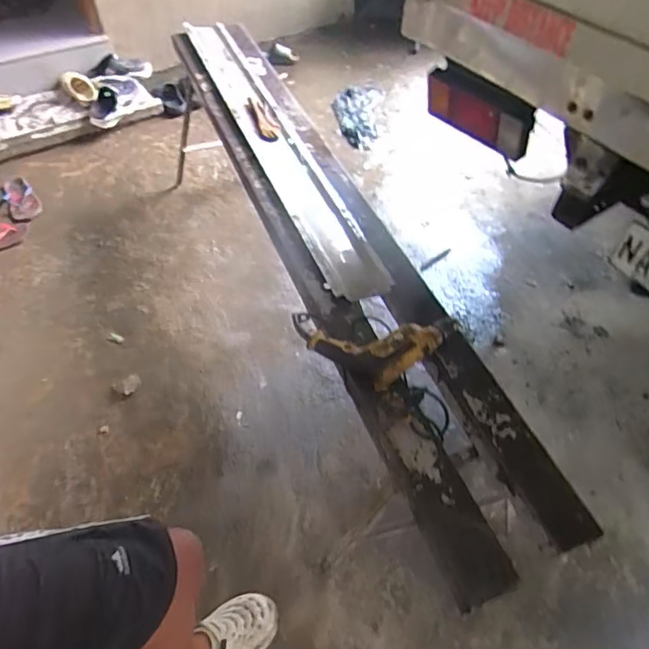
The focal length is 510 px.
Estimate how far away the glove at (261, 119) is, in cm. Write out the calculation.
Opposite edges: (250, 97), (270, 142)
Actual size ≈ 15.8 cm
Apparent size = √((270 − 250)² + (142 − 97)²) = 49 px
Depth = focal length × actual size / apparent size = 510 × 15.8 / 49 = 164.4 cm
